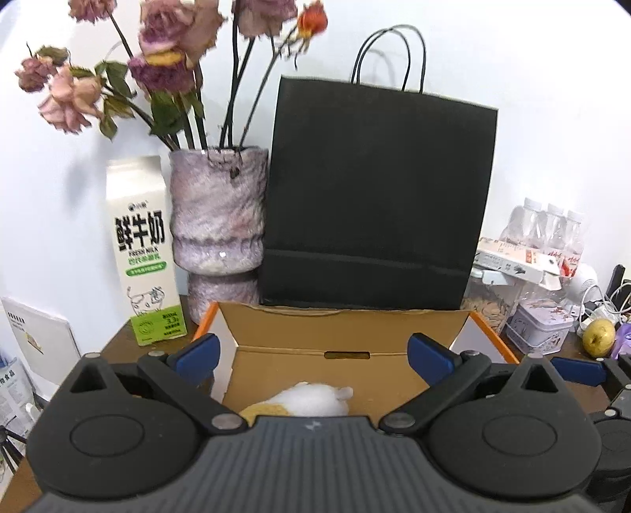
1. Which has more distance from the camera: point column 385, row 182 or point column 381, row 78?
point column 381, row 78
2. What's the range from the camera to point column 538, row 143? Answer in millimetres.
about 365 millimetres
3. Q: distance between point column 281, row 379 and point column 168, row 314? Answer in millimetres.
about 166 millimetres
